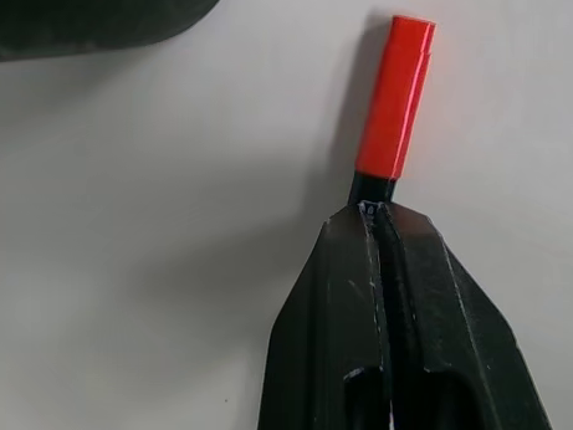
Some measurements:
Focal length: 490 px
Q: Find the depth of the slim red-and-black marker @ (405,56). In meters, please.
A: about 0.094 m
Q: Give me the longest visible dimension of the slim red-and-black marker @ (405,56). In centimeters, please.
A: about 3.7 cm
